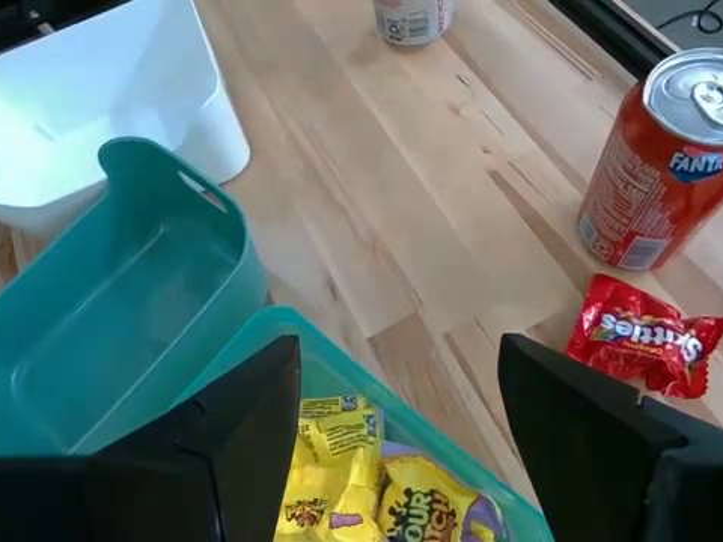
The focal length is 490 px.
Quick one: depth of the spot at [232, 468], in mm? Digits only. 65
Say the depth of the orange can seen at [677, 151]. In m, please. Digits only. 0.213
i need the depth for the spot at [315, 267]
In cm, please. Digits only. 34.7
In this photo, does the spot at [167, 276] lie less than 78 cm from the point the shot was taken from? Yes
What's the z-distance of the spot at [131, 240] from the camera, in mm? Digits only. 363
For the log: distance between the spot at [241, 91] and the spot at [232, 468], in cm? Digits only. 42.0
